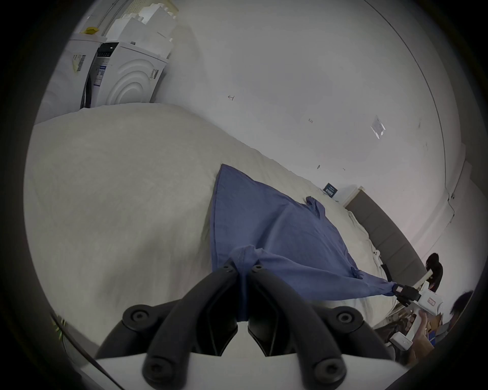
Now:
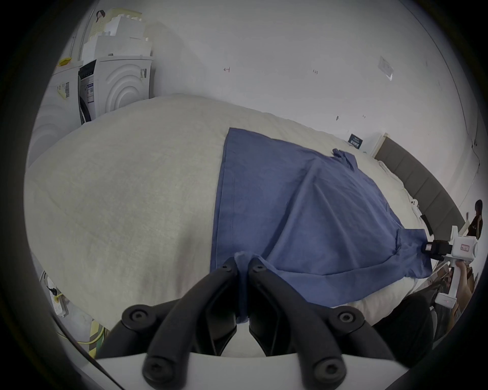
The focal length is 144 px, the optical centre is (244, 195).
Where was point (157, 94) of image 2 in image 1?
[159, 100]
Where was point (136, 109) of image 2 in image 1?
[136, 113]
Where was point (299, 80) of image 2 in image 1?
[293, 125]
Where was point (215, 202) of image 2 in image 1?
[200, 247]
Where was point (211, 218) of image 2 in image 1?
[196, 263]
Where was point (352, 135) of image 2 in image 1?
[328, 184]
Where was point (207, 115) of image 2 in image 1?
[201, 143]
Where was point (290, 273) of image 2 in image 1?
hidden
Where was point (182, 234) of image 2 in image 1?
[171, 274]
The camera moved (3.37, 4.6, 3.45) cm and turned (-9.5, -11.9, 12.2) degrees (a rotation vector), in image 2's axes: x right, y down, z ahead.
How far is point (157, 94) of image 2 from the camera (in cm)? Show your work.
In image 1: (159, 100)
Lens distortion: too large to triangulate
Depth by eye ≈ 90.5 cm
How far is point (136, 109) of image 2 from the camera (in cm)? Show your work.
In image 1: (136, 113)
Lens distortion: too large to triangulate
Depth by eye ≈ 45.2 cm
